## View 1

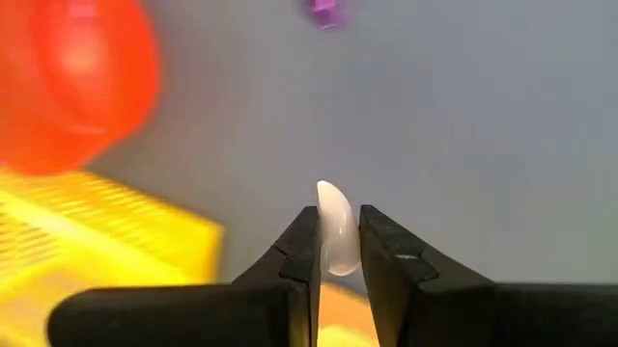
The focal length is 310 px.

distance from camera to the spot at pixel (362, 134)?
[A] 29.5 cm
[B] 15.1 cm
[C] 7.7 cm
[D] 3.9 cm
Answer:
[B]
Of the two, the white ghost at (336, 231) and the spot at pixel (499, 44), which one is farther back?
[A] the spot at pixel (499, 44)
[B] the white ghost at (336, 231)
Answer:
[A]
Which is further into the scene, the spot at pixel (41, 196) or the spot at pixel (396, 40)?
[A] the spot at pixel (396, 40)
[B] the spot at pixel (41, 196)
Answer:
[B]
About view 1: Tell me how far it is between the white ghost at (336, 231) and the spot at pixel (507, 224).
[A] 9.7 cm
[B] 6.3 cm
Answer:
[A]
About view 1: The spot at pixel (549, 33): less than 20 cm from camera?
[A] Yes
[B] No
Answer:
[A]
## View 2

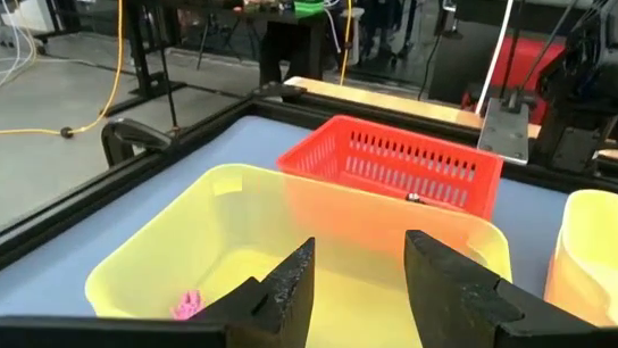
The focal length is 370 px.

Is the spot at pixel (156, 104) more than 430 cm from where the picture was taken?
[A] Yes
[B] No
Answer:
[B]
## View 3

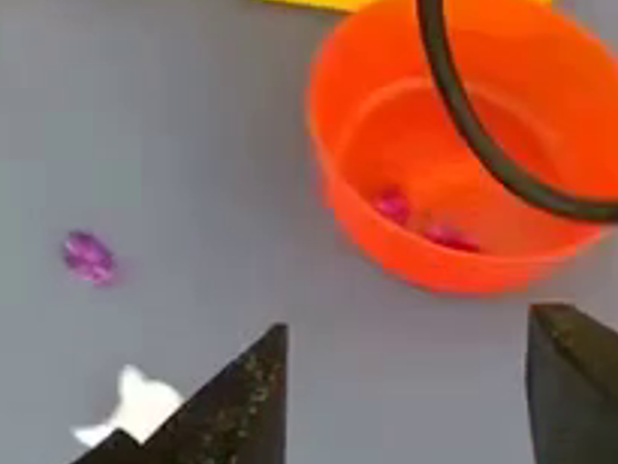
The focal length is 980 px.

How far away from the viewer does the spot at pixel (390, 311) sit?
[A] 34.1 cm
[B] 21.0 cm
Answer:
[A]
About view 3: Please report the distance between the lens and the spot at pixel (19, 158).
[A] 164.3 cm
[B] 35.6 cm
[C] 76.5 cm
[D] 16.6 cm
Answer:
[B]
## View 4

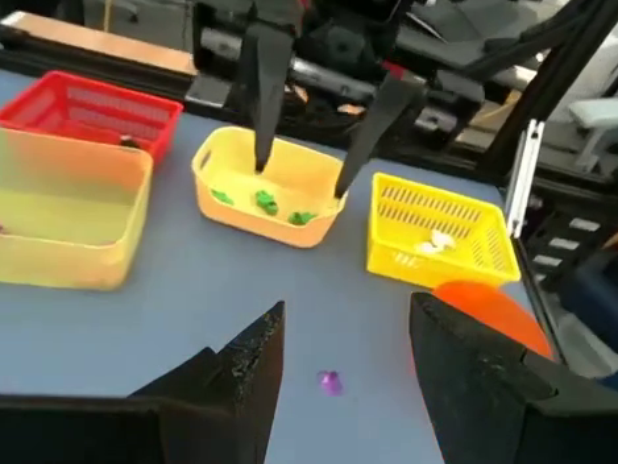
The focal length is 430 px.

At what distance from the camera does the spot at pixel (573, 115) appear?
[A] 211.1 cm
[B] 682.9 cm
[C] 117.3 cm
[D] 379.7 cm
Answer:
[C]
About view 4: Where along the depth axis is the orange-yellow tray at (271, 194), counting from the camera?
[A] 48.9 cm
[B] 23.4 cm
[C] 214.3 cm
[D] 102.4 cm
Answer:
[A]
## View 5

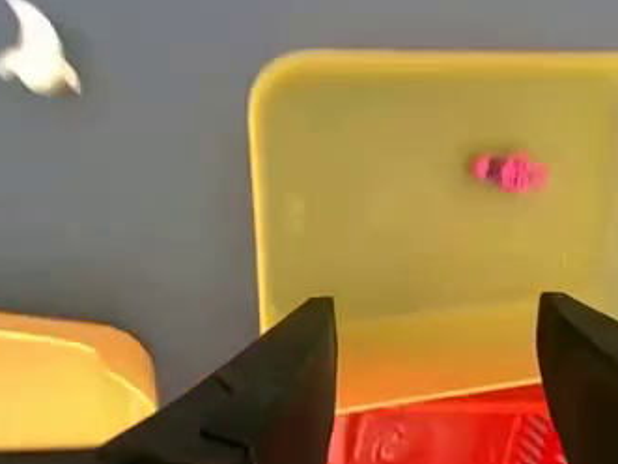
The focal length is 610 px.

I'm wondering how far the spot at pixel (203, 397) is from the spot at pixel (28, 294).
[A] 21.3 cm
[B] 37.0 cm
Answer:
[A]
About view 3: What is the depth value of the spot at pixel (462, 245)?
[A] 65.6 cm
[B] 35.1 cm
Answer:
[B]
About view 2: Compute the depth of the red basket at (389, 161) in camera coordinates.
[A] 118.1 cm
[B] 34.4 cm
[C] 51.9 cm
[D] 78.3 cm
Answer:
[B]
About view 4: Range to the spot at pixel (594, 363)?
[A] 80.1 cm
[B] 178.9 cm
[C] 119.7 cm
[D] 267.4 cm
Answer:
[C]
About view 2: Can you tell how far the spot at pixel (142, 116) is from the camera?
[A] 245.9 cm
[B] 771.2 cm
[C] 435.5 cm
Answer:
[A]
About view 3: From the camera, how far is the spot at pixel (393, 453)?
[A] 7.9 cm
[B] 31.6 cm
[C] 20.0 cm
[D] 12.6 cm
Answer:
[B]
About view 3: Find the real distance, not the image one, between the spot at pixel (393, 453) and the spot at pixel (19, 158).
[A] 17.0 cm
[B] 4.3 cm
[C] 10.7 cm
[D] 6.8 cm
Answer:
[A]
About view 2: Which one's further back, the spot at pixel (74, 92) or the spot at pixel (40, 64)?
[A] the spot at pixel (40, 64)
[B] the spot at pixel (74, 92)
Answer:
[A]
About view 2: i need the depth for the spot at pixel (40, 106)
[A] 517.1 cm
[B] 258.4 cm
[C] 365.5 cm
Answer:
[B]
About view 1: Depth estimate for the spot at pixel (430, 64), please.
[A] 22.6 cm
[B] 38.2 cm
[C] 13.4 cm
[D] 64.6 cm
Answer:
[C]
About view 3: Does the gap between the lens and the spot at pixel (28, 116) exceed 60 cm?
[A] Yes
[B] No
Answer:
[B]
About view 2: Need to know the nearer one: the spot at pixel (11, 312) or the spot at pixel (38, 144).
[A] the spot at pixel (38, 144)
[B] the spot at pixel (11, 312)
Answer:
[B]
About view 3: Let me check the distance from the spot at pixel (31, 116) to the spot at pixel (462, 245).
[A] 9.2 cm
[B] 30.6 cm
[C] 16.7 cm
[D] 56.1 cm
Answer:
[C]
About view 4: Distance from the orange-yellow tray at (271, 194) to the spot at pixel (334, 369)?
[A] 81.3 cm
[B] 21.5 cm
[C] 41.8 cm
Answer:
[B]
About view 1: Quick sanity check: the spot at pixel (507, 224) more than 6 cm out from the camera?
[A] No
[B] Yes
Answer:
[B]
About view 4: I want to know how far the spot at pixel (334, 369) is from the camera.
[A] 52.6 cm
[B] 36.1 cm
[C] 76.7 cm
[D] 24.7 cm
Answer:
[B]
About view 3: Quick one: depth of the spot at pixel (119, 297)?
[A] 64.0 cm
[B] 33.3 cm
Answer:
[B]
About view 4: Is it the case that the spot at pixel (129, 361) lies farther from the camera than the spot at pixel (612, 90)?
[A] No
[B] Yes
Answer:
[A]
